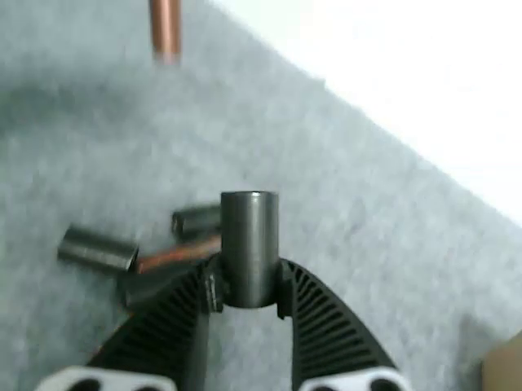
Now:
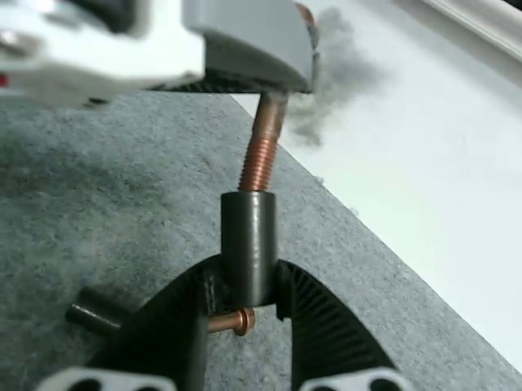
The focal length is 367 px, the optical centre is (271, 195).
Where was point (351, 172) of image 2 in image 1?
[353, 66]
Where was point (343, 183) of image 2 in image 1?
[347, 80]
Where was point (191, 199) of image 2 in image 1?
[178, 122]
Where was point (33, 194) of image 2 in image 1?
[3, 141]
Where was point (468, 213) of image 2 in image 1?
[487, 88]
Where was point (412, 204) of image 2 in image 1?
[424, 90]
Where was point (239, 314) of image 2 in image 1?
hidden
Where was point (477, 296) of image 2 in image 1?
[501, 176]
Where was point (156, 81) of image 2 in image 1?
moved
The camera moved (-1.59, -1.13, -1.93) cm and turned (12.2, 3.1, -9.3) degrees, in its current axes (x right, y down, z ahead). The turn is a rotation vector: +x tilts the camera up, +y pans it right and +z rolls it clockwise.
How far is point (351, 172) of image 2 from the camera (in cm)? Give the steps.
In image 1: (353, 66)
Lens distortion: small
With the camera's turn undone = (353, 66) rotated by (-12.2, -3.1, 9.3) degrees = (342, 162)
Disparity in y = 162 - 172 = -10 px
Pixels from centre = 162 - 195 = -33 px
Depth = (focal length · move down - pixels from centre · move ahead) / disparity = (367 · (-1.13) - (-33) · (-1.93)) / (-10) = (-414.71 - 63.69) / (-10) = -478.4 / (-10) = 47.8 cm
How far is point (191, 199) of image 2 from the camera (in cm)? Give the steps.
In image 1: (178, 122)
Lens distortion: small
With the camera's turn undone = (178, 122) rotated by (-12.2, -3.1, 9.3) degrees = (166, 185)
Disparity in x = 166 - 191 = -25 px
Pixels from centre = 166 - 271 = -105 px
Depth = (focal length · move right - pixels from centre · move ahead) / disparity = (367 · (-1.59) - (-105) · (-1.93)) / (-25) = (-583.53 - 202.65) / (-25) = -786.18 / (-25) = 31.4 cm
